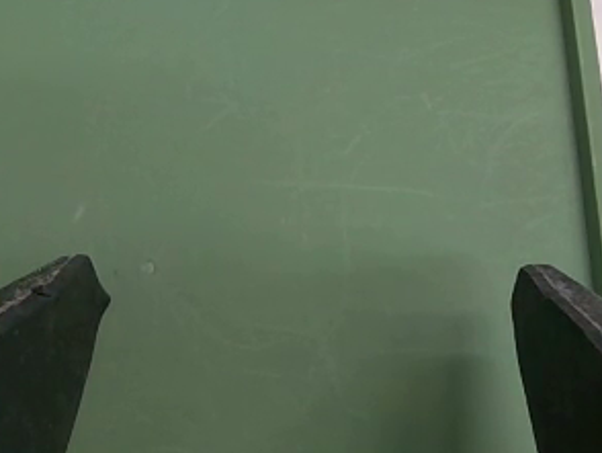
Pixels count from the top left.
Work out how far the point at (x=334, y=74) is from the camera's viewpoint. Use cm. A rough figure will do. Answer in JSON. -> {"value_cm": 18}
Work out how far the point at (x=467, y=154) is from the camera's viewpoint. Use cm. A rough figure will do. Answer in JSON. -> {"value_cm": 18}
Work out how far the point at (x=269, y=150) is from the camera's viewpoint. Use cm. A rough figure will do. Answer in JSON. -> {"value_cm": 17}
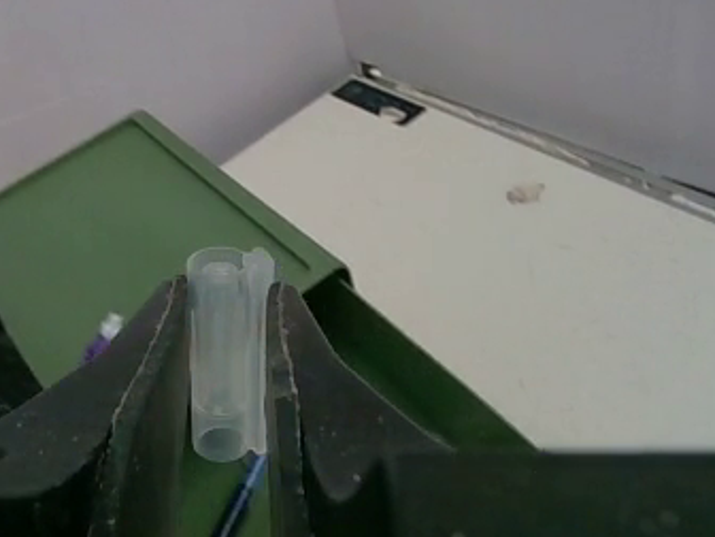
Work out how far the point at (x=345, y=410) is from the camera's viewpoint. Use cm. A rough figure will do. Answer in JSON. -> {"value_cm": 9}
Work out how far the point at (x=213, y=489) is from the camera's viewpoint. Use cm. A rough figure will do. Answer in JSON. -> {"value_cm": 38}
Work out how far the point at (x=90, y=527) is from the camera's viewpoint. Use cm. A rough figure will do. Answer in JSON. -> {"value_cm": 6}
